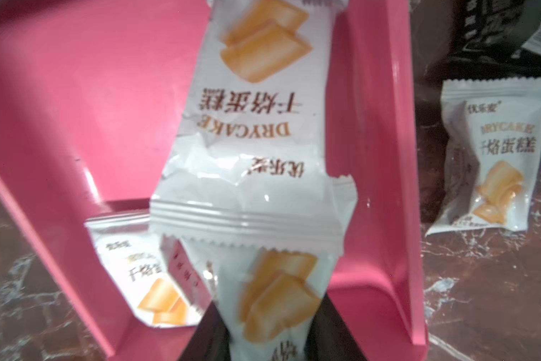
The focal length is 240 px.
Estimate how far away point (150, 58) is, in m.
0.11
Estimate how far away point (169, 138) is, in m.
0.12
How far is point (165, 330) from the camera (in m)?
0.15
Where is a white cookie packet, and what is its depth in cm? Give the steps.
Location: (145, 263)
Opposite edges: (115, 213), (186, 325)
Span in pixels = √((186 - 115)² + (325 - 213)²) = 133 px
Real span ≈ 7.4 cm
Depth = focal length · real span / span in pixels = 240 · 7.4 / 133 = 13.4 cm
